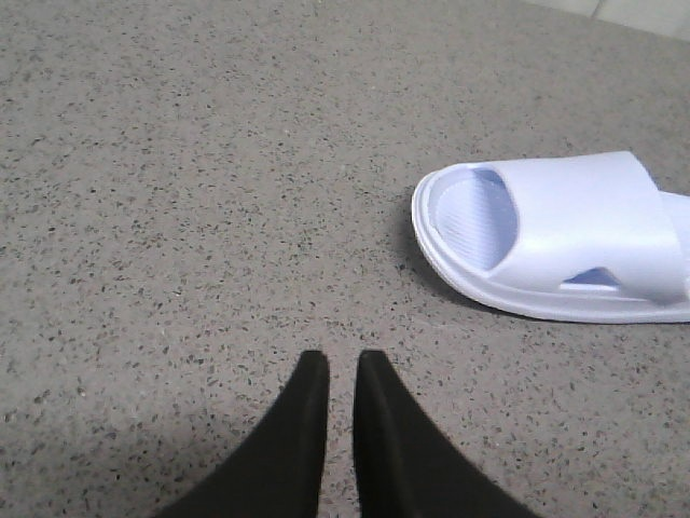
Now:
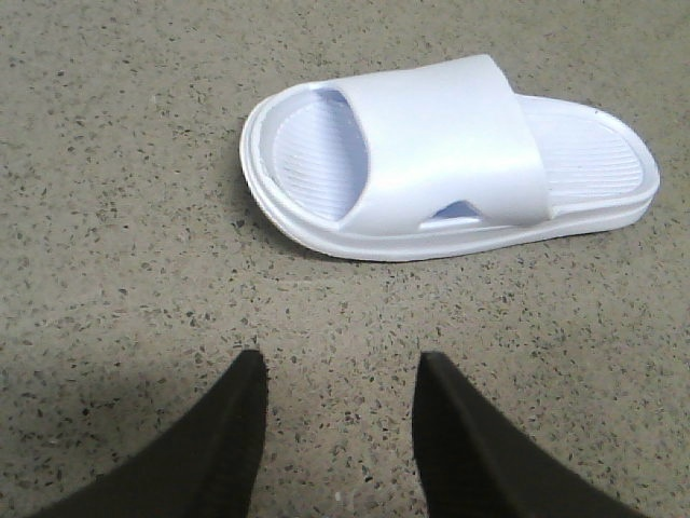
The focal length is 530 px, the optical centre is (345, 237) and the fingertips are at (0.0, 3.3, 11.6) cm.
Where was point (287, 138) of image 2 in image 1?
[447, 203]
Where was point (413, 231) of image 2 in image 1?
[553, 290]
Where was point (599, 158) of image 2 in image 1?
out of view
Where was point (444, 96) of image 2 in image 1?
[588, 180]
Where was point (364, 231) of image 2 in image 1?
[510, 283]
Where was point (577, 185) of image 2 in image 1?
out of view
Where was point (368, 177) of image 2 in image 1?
[517, 237]
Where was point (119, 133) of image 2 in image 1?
[317, 189]
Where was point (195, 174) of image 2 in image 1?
[370, 225]
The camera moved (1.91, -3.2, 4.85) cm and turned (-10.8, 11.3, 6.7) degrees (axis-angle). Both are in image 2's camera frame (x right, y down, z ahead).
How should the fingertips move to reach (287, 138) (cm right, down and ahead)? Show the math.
In image 1: (447, 203)
Lens distortion: small
Corrected for the turn = (447, 203) rotated by (10.8, -11.3, -6.7) degrees = (332, 96)
Parallax in x = 332 - 287 = 45 px
Pixels from centre = 332 - 345 = -13 px
Depth = (focal length * move right - pixels from centre * move ahead) / parallax = (530 * 1.91 - (-13) * 4.85) / 45 = (1012.3 - (-63.05)) / 45 = 1075.35 / 45 = 23.9 cm
Right of the camera = (x - centre x) * depth / focal length = (287 - 345) * 23.9 / 530 = -2.6 cm
Down from the camera = (y - centre y) * depth / focal length = (138 - 237) * 23.9 / 530 = -4.5 cm
From the fingertips = (right, down, depth) - fingertips = (-2.6, -4.5, 23.9) - (0.0, 3.3, 11.6) = (-2.6, -7.8, 12.3) cm
Between the fingers? no
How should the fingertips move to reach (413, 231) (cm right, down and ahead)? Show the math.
In image 1: (553, 290)
Lens distortion: small
Corrected for the turn = (553, 290) rotated by (10.8, -11.3, -6.7) degrees = (439, 172)
Parallax in y = 172 - 231 = -59 px
Pixels from centre = 172 - 237 = -65 px
Depth = (focal length * move down - pixels from centre * move ahead) / parallax = (530 * (-3.2) - (-65) * 4.85) / (-59) = (-1696 - (-315.25)) / (-59) = -1380.75 / (-59) = 23.4 cm
Right of the camera = (x - centre x) * depth / focal length = (413 - 345) * 23.4 / 530 = 3.0 cm
Down from the camera = (y - centre y) * depth / focal length = (231 - 237) * 23.4 / 530 = -0.3 cm
From the fingertips = (right, down, depth) - fingertips = (3.0, -0.3, 23.4) - (0.0, 3.3, 11.6) = (3.0, -3.6, 11.8) cm
Between the fingers? no
